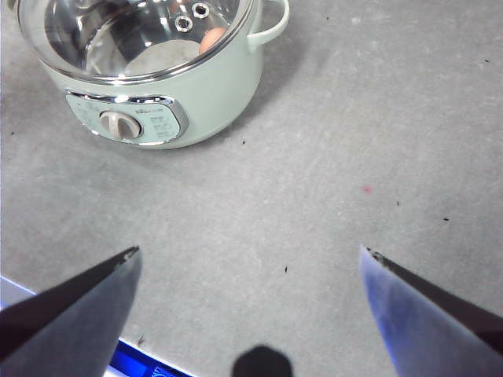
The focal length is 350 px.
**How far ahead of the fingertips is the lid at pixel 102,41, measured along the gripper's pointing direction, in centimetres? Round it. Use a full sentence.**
Projected onto the approach axis, the distance from the fingertips to the lid at pixel 102,41 comes to 36 cm.

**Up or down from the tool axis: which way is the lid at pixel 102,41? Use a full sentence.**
In the gripper's own frame, pointing straight at the lid at pixel 102,41 requires the gripper to move up.

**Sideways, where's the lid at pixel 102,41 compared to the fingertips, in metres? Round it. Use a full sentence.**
Seen from the wrist camera, the lid at pixel 102,41 is offset from the fingertips by 0.19 m left.

